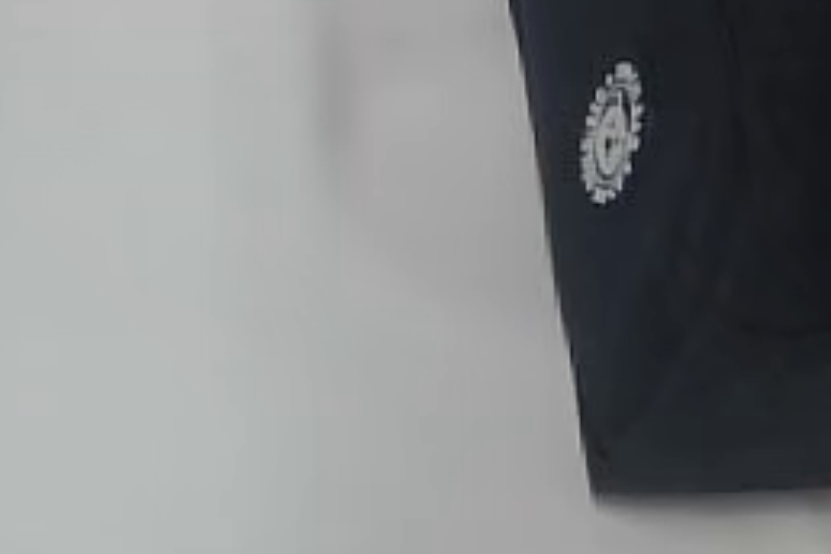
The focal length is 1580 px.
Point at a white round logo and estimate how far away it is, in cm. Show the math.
Position in the image: (613, 130)
Edge pixels: (595, 200), (629, 66)
Size in the image = √((629 − 595)² + (200 − 66)²) = 138 px
Actual size ≈ 3.6 cm
Depth = focal length × actual size ÷ size in the image = 1580 × 3.6 ÷ 138 = 41.2 cm
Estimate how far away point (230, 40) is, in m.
0.51
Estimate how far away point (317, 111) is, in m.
0.49
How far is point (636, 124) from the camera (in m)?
0.37
